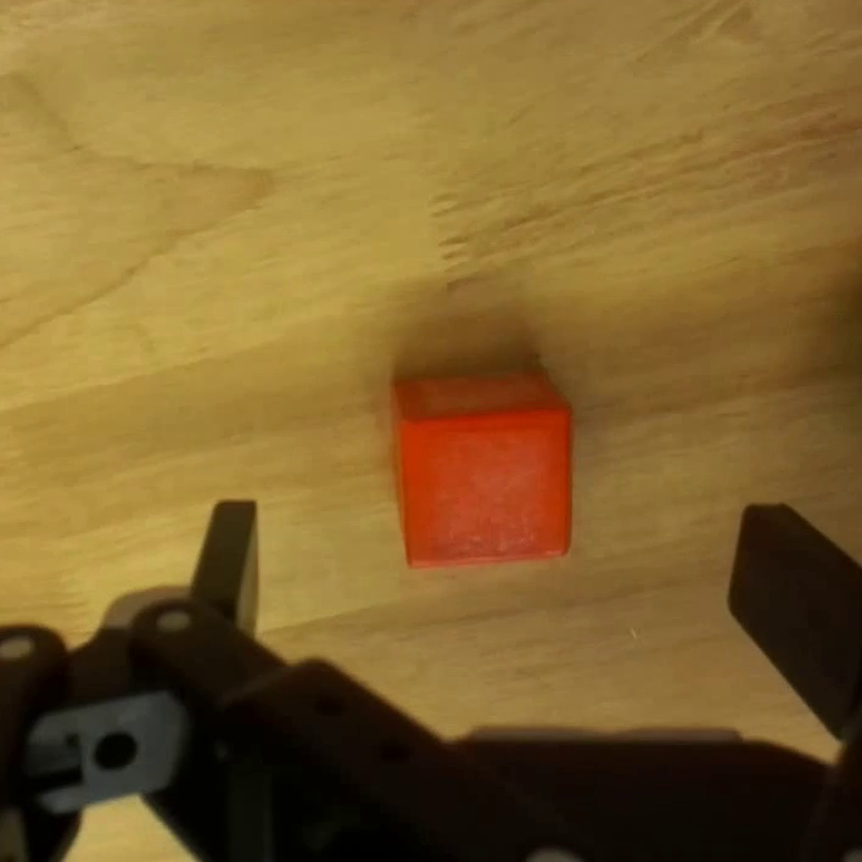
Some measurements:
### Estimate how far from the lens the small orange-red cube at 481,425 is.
0.186m

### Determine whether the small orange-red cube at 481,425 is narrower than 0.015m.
no

